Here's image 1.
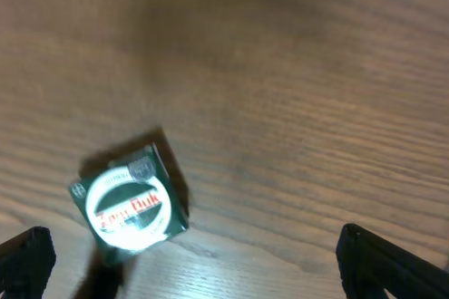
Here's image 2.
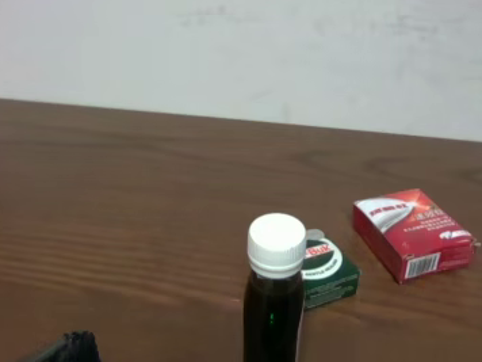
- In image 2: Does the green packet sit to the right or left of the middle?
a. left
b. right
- b
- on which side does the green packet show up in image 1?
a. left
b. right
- a
